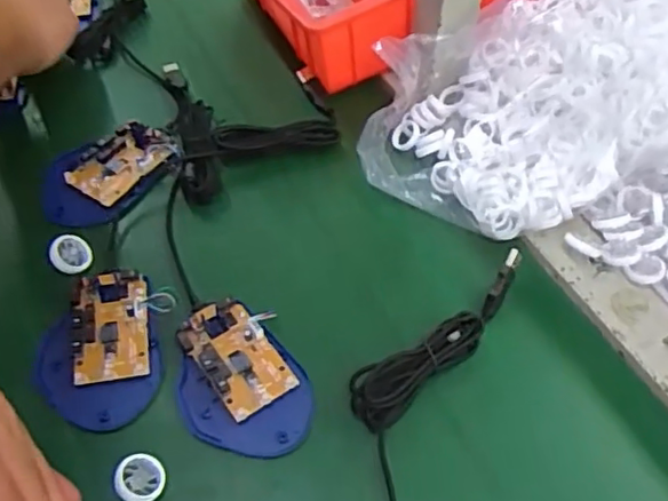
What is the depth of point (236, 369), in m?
0.41
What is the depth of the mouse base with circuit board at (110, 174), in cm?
51.7
